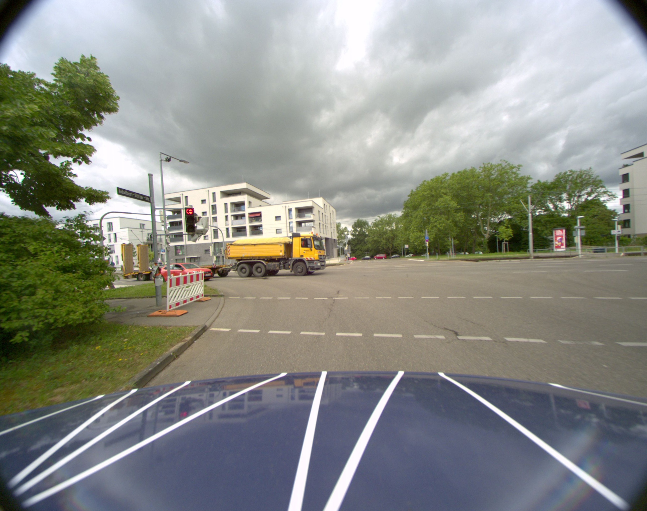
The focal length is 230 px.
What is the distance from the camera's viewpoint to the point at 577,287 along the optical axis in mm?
8056

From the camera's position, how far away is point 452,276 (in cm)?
1253

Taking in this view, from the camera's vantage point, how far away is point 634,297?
21.1ft

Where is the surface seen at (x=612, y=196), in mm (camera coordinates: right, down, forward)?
(50305, -10730, 39742)

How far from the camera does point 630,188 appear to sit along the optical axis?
1652 inches

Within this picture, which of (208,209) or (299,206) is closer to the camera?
(299,206)

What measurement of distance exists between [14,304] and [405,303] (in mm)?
8115

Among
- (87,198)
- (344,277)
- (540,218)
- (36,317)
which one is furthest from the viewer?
(540,218)

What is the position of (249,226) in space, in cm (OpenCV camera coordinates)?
(-1699, -714, 5163)

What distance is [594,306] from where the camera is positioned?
18.9 ft

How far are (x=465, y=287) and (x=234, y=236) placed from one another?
5149 centimetres

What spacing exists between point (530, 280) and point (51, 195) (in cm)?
1774

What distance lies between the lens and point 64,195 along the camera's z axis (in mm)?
6764

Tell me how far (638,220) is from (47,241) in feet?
229

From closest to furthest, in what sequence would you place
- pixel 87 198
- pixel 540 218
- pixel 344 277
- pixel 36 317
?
pixel 36 317, pixel 87 198, pixel 344 277, pixel 540 218

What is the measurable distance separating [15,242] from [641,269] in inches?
910

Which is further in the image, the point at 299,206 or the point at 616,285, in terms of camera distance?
the point at 299,206

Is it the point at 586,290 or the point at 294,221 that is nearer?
the point at 586,290

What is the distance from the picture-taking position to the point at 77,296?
13.5ft

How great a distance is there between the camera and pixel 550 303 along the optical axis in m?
6.14

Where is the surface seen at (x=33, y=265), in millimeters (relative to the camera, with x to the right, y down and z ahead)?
(-5518, 135, 4304)

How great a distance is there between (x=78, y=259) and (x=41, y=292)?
1774mm

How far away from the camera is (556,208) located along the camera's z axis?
45076 mm
